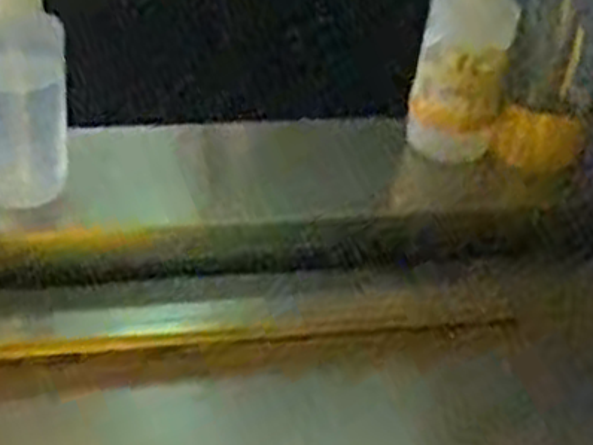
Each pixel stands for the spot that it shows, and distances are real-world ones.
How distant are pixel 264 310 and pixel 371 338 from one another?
9.1cm

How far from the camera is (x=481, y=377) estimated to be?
924 millimetres

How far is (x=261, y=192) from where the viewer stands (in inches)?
44.01

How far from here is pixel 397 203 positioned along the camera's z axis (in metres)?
1.07

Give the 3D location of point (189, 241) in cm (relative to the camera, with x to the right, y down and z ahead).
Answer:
(-8.2, 1.5, 88.0)

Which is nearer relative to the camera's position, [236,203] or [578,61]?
[578,61]

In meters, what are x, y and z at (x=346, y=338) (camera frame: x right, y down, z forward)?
(0.039, 0.092, 0.908)

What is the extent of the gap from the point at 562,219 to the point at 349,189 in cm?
28.7

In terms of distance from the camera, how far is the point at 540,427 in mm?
926

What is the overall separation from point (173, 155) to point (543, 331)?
353mm

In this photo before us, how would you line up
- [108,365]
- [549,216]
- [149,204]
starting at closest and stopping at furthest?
[108,365], [549,216], [149,204]

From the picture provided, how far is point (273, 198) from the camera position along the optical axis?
1132mm

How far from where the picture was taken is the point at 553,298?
938 millimetres

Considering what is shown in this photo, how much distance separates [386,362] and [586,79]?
29.4 cm

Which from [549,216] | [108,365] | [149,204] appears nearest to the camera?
[108,365]

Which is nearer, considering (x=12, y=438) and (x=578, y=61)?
(x=12, y=438)

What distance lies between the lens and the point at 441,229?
933 mm

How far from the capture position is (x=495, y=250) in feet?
3.10

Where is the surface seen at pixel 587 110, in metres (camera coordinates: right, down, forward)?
(0.248, -0.095, 0.993)

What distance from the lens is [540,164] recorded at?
40.05 inches

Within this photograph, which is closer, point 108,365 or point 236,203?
point 108,365

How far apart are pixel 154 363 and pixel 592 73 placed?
0.44 metres
